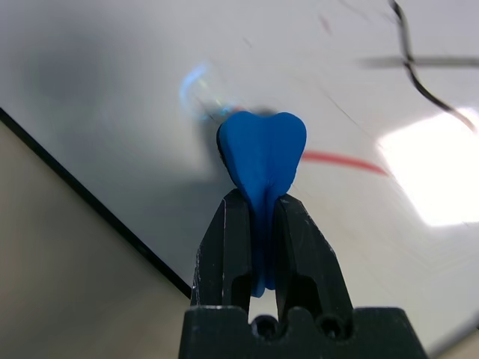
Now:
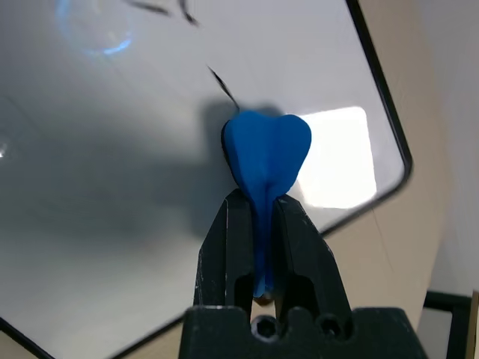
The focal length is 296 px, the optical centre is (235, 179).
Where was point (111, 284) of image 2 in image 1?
hidden
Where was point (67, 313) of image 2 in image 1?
hidden
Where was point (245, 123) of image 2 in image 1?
moved
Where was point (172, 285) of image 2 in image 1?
[424, 308]
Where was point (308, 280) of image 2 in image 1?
on the gripper
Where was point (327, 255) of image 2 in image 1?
on the gripper
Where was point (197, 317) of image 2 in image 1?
on the gripper
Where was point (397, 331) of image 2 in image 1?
on the gripper
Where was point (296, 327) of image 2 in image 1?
on the gripper
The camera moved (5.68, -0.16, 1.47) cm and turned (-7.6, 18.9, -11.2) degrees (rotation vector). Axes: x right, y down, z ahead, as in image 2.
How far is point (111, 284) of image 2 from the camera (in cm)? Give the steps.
In image 1: hidden, so can't triangulate
Depth ≈ 13.5 cm
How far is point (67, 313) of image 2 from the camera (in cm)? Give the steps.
In image 1: hidden, so can't triangulate
Depth ≈ 13.5 cm
